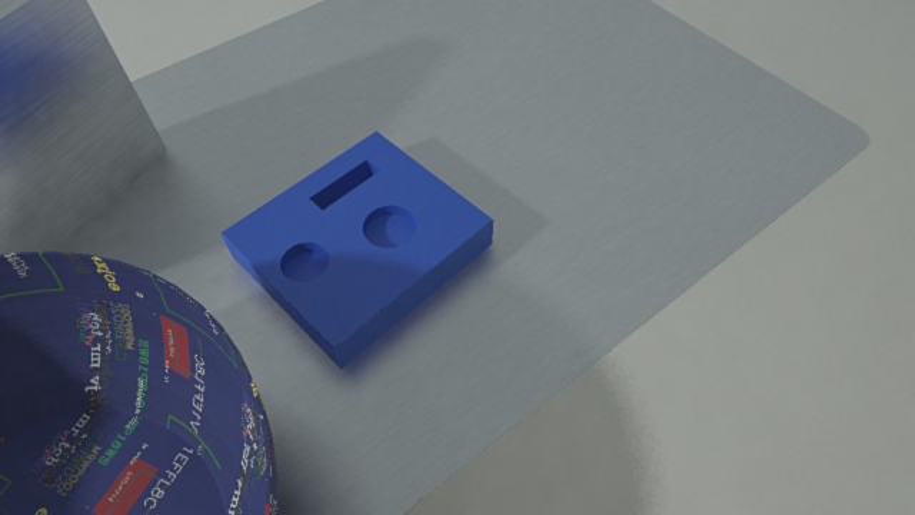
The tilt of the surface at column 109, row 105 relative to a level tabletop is 90°.
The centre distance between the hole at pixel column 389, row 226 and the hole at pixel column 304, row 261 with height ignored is 4.1 cm.
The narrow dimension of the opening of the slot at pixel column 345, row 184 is 1.0 cm.
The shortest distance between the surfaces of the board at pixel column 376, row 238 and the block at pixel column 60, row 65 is 7.7 cm.
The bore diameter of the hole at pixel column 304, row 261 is 2.1 cm.
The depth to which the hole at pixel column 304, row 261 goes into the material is 0.7 cm.
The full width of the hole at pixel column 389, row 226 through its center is 2.5 cm.
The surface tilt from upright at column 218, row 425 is 36°.
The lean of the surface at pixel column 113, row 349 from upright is 30°.
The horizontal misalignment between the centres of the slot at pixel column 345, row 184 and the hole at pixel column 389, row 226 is 3.4 cm.
